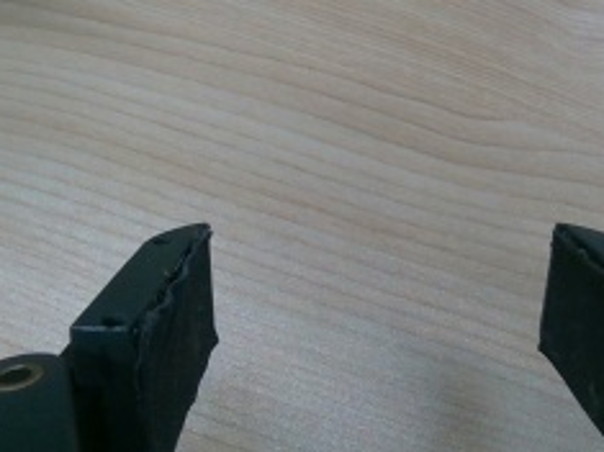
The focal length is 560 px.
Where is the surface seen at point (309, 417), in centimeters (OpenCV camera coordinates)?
(0.2, 4.2, 12.1)

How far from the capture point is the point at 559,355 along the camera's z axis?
0.308 feet

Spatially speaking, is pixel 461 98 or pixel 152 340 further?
pixel 461 98

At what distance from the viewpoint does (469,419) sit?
0.396ft

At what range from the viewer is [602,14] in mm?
190

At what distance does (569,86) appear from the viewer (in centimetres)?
17.2

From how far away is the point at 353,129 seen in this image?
0.533ft

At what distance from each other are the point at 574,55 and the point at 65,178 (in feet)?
0.53

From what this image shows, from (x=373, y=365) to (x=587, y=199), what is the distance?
3.06 inches

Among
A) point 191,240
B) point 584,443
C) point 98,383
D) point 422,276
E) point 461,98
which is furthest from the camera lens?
point 461,98

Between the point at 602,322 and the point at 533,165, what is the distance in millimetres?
86

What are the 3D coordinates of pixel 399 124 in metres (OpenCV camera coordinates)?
(0.029, -0.030, 0.164)

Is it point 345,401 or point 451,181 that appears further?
point 451,181

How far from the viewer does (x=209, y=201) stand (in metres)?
0.15

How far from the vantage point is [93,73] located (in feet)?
0.57

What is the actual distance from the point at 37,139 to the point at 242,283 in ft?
0.24

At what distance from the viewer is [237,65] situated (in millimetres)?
175

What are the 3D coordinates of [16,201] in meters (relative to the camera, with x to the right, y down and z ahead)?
(-0.075, -0.006, 0.150)

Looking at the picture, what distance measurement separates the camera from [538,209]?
14.9 cm

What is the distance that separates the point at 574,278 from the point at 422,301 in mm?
51

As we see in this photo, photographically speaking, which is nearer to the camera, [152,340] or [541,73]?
[152,340]

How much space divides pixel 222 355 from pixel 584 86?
0.14m

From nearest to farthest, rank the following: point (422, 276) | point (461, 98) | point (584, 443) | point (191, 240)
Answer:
point (191, 240), point (584, 443), point (422, 276), point (461, 98)
